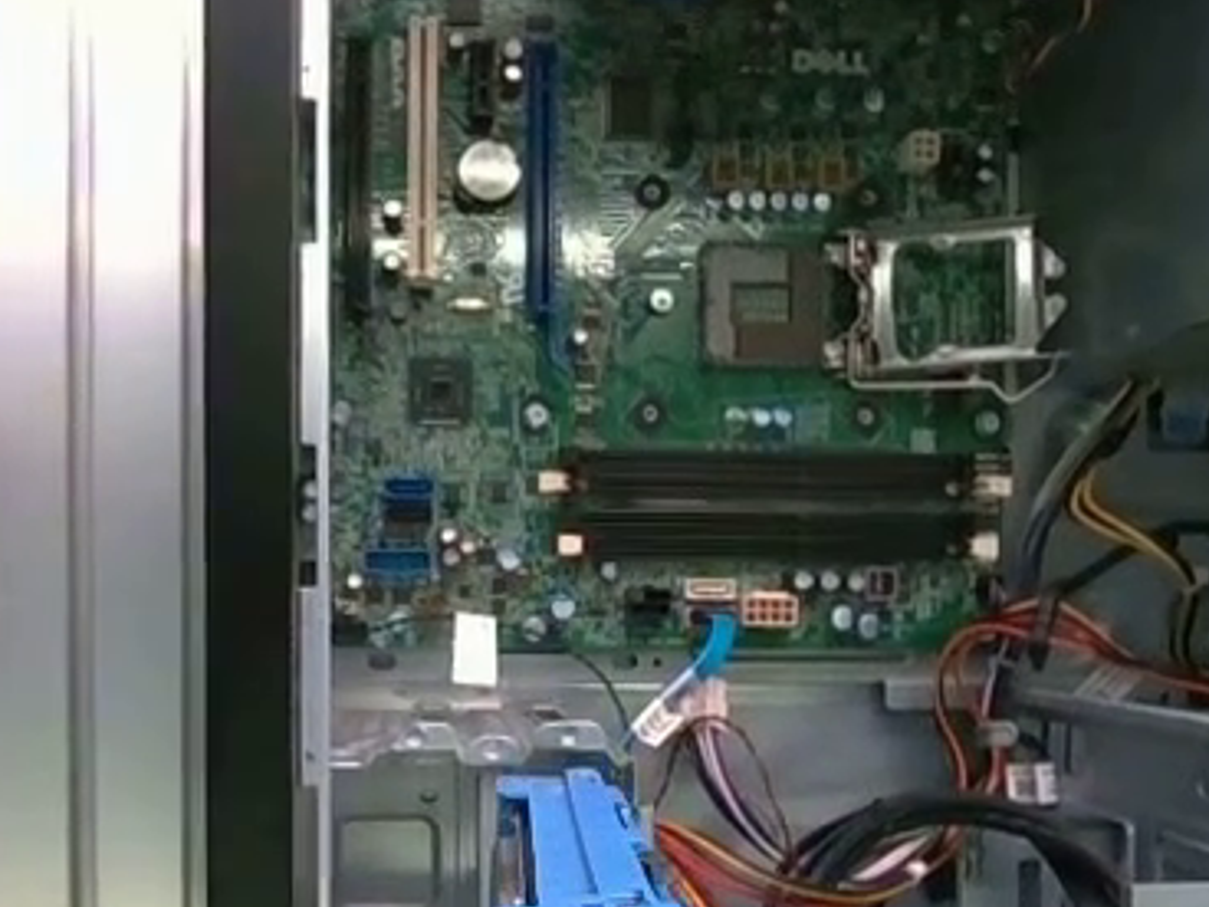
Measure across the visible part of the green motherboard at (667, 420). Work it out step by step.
True size ≈ 21.9 cm
Edge pixels: (665, 646), (673, 6)
Size in pixels = √((673 - 665)² + (646 - 6)²) = 640 px
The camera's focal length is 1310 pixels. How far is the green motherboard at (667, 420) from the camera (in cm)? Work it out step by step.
Depth = focal length × true size / size in pixels = 1310 × 21.9 / 640 = 44.8 cm
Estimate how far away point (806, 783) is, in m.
0.466
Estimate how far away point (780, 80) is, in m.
0.444
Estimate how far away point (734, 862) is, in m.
0.395
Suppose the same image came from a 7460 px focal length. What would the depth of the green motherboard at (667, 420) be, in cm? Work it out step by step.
Depth = focal length × true size / size in pixels = 7460 × 21.9 / 640 = 255.3 cm
